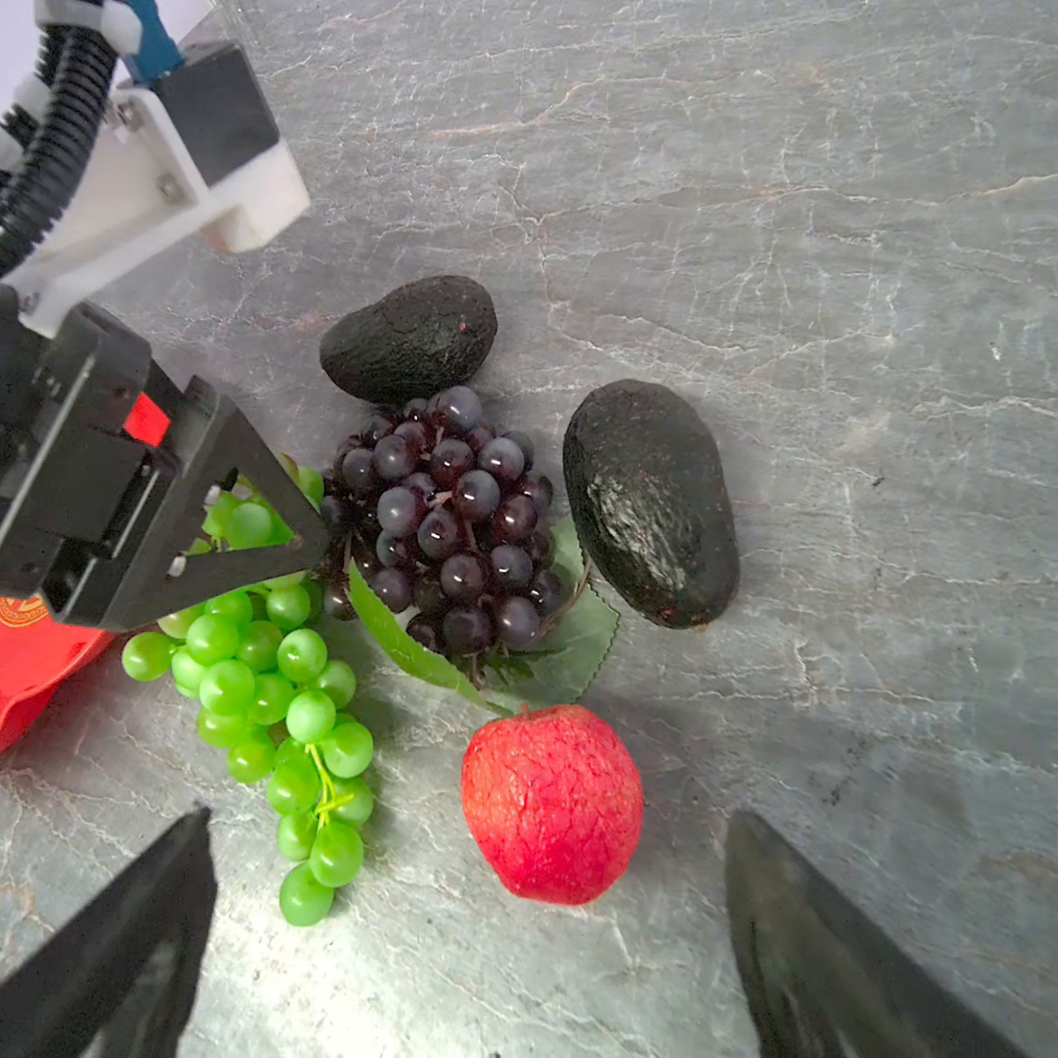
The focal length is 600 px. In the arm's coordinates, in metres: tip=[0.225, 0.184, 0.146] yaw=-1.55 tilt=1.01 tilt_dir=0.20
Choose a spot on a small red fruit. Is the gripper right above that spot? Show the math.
Small red fruit: pixel (555, 802)
Where the gripper would land: (545, 857)
Error right in the picture ≈ 0.004 m
Error up in the picture ≈ 0.013 m
Picture right, in the arm's axes = (cos(yaw), sin(yaw)) = (cos(-1.55), sin(-1.55)) = (0.021, -1.000)
Picture up, in the arm's axes = (-sin(yaw), cos(yaw)) = (1.000, 0.021)
Move = error right × picture right + error up × picture up = 0.004 × (0.021, -1.000) + 0.013 × (1.000, 0.021) = (0.013, -0.004) m
New position = tip + move = (0.225, 0.184) + (0.013, -0.004) = (0.238, 0.180) m
Length of the move = √(0.013² + (-0.004)²) = 0.014 m
Lined up (within 0.02 m)? 0.014 < 0.02, so yes
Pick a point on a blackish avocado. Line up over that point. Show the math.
Blackish avocado: pixel (643, 465)
Where the gripper would land: (545, 857)
Error right in the picture ≈ 0.043 m
Error up in the picture ≈ 0.111 m
Picture right, in the arm's axes = (cos(yaw), sin(yaw)) = (cos(-1.55), sin(-1.55)) = (0.021, -1.000)
Picture up, in the arm's axes = (-sin(yaw), cos(yaw)) = (1.000, 0.021)
Move = error right × picture right + error up × picture up = 0.043 × (0.021, -1.000) + 0.111 × (1.000, 0.021) = (0.112, -0.041) m
New position = tip + move = (0.225, 0.184) + (0.112, -0.041) = (0.337, 0.143) m
Length of the move = √(0.112² + (-0.041)²) = 0.119 m
Already lined up (within 0.02 m)? 0.119 ≥ 0.02, so no
